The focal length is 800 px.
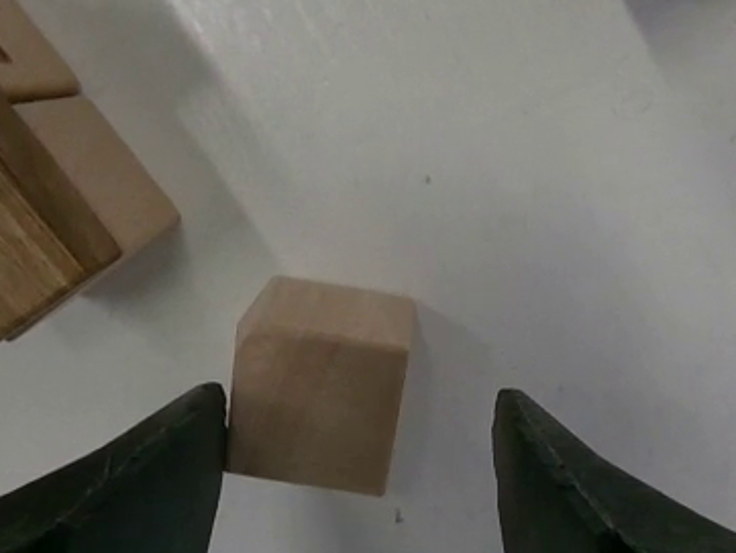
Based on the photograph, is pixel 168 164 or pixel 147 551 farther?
pixel 168 164

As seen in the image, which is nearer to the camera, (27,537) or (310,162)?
(27,537)

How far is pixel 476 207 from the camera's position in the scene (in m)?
0.157

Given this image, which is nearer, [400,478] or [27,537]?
[27,537]

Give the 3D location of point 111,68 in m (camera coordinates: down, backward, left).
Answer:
(-0.040, -0.156, 0.049)

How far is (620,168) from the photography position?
15.3cm

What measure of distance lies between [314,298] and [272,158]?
29 mm

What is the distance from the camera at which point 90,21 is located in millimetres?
154

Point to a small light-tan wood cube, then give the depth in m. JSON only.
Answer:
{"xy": [323, 382], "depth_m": 0.138}

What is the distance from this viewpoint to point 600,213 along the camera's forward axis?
0.509 feet

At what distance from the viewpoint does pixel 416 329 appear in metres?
0.164

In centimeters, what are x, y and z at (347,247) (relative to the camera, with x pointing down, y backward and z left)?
(-0.6, -16.1, 0.4)

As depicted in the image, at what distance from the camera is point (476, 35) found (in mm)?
149

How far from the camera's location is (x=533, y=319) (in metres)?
0.162

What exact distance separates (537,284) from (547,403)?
2.6cm

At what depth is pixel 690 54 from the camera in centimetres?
14.6

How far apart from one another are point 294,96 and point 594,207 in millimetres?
61

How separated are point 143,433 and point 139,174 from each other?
6.0 centimetres
